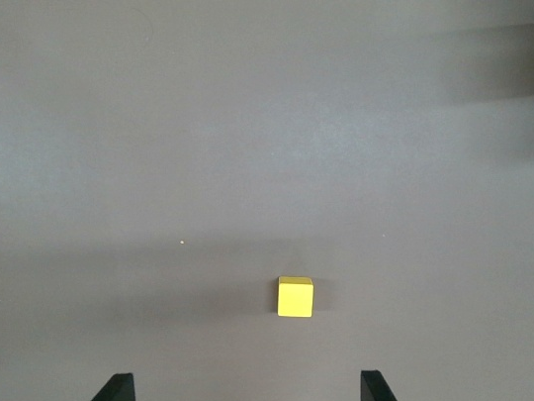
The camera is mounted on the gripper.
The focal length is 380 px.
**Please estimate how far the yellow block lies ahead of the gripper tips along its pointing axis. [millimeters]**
381

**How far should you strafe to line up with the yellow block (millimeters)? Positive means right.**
+47

